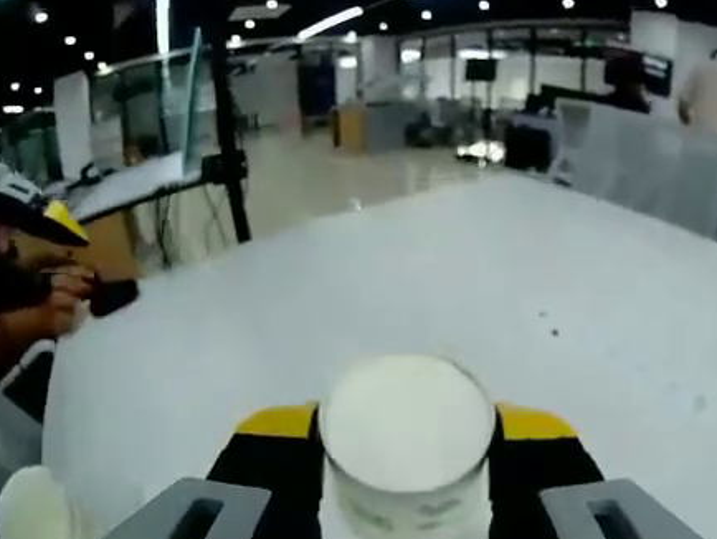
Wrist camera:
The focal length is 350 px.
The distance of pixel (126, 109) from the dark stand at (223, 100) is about 5.73 meters.
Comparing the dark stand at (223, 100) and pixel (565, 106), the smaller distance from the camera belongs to the dark stand at (223, 100).
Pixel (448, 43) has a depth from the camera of 4.74 meters.
